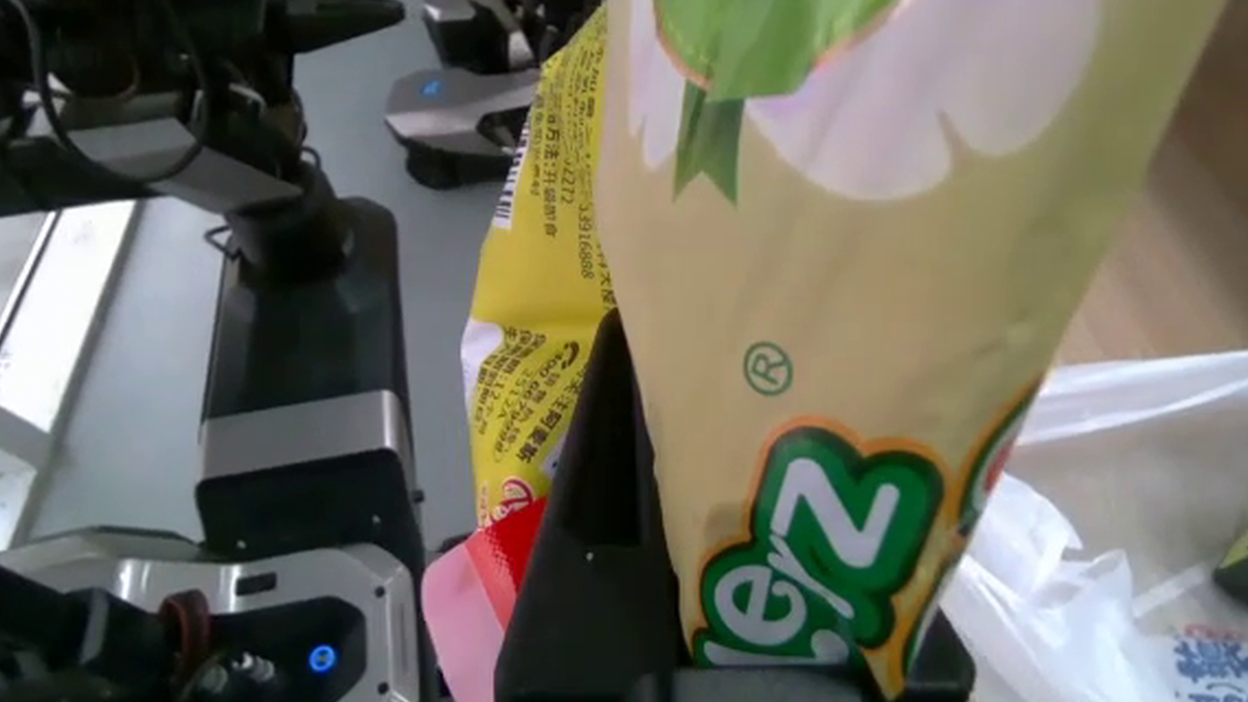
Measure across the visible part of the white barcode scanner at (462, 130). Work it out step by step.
True size ≈ 24.5 cm
Edge pixels: (462, 69), (462, 183)
Size in pixels = 183 − 69 = 114 px
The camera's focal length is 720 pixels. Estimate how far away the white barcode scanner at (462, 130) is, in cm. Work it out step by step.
Distance = focal length × true size / size in pixels = 720 × 24.5 / 114 = 154.7 cm
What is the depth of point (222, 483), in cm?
48.2
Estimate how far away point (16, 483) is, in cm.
135.3
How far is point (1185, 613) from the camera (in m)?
0.421
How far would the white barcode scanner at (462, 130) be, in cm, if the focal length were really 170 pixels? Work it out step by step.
Distance = focal length × true size / size in pixels = 170 × 24.5 / 114 = 36.5 cm
